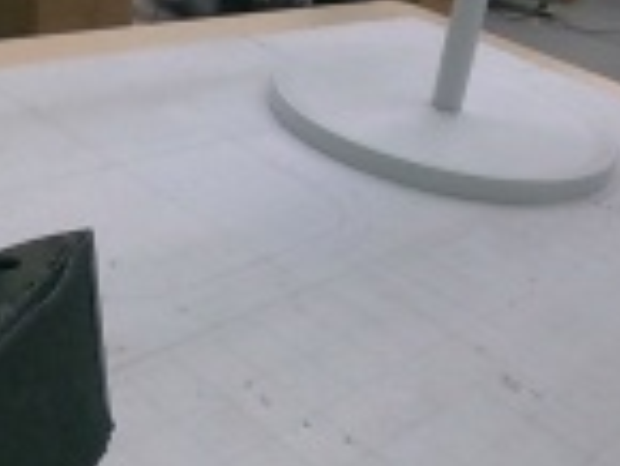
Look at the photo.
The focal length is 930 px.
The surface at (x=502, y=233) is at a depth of 44 cm.
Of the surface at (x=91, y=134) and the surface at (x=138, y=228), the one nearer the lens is the surface at (x=138, y=228).
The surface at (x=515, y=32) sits 327 cm from the camera.
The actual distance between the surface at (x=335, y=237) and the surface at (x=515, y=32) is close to 303 cm.
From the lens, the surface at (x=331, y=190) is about 45 cm away.
